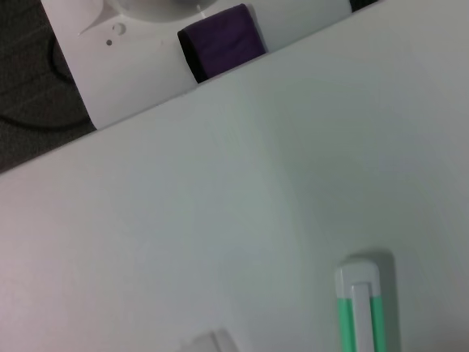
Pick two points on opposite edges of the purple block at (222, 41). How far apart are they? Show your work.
True size ≈ 11.1 cm
Edge pixels: (186, 57), (256, 27)
Size in the image = sqrt((256 - 186)^2 + (57 - 27)^2) = 76 px
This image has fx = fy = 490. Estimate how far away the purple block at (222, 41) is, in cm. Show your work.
Depth = focal length * true size / size in the image = 490 * 11.1 / 76 = 71.6 cm
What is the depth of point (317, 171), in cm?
19.2
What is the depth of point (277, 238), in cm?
19.4
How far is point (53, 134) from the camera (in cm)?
109.5
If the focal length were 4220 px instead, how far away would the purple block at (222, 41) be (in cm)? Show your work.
Depth = focal length * true size / size in the image = 4220 * 11.1 / 76 = 616.3 cm
